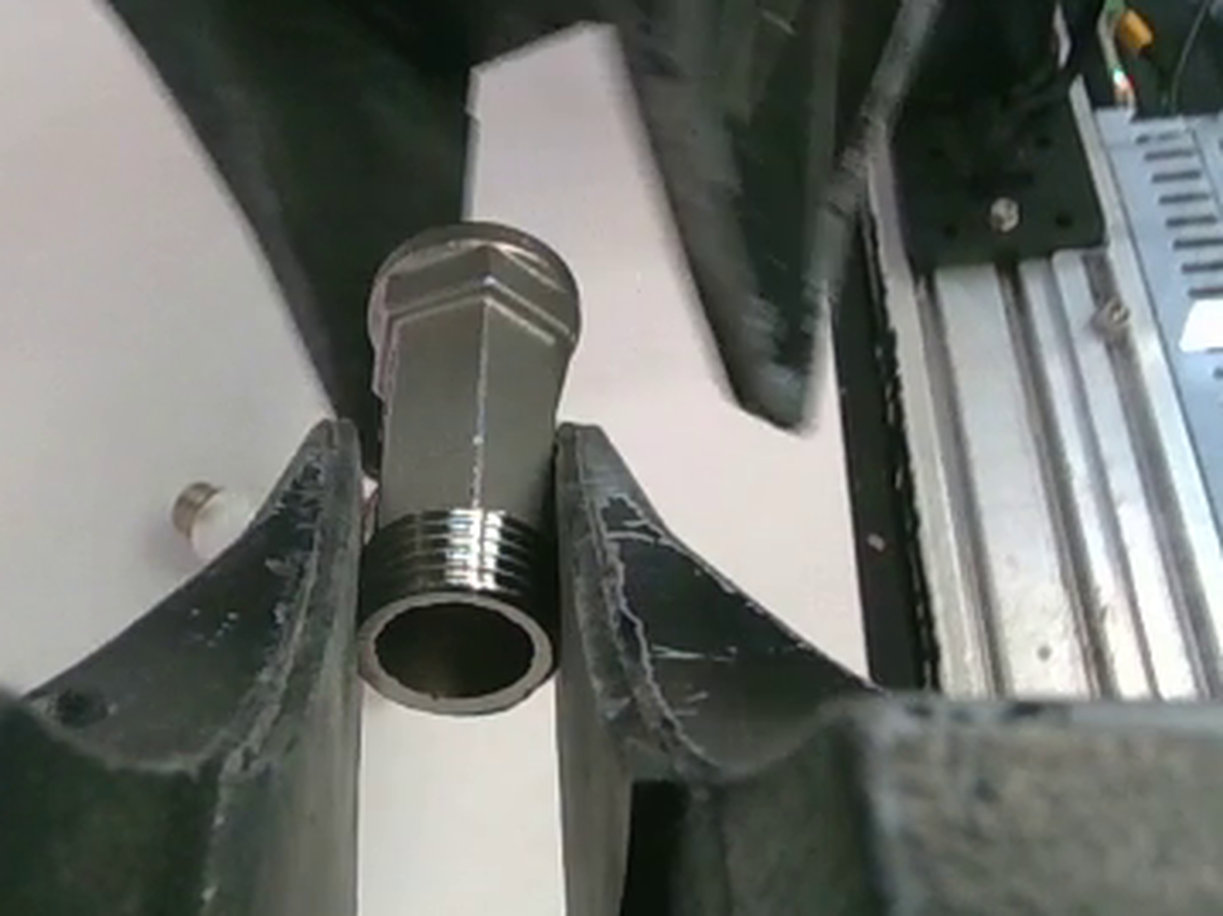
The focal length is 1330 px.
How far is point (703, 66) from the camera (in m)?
0.149
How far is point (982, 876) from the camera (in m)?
0.032
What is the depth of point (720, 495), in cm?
45.8
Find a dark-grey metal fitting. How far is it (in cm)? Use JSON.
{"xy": [468, 308], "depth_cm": 15.0}
